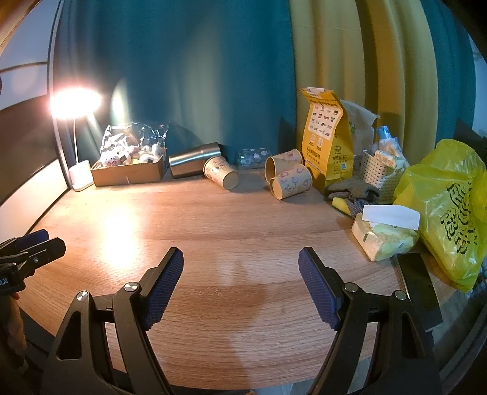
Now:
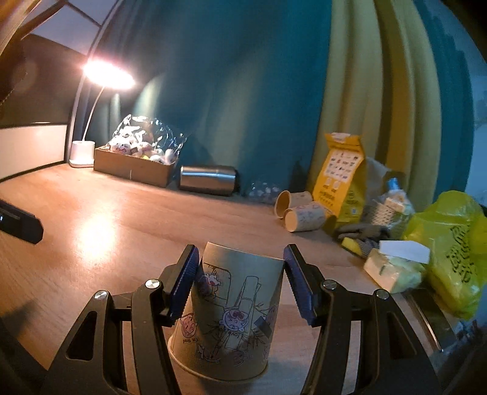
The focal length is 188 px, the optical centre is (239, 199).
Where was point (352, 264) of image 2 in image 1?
[340, 227]
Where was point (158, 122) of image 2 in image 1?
[136, 124]
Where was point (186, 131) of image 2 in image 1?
[164, 121]
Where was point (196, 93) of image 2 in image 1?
[162, 83]
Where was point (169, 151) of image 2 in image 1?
[155, 146]
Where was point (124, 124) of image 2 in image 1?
[106, 136]
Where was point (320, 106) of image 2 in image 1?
[293, 57]
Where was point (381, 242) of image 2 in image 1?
[365, 208]
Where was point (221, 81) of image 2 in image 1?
[182, 64]
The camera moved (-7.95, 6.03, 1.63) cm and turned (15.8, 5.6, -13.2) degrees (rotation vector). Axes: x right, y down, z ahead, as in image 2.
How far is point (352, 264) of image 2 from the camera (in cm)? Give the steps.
In image 1: (340, 227)
Lens distortion: too large to triangulate
Estimated depth ≈ 30.4 cm
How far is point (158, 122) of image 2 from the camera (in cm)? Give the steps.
In image 1: (136, 124)
Lens distortion: too large to triangulate
Estimated depth ≈ 50.5 cm
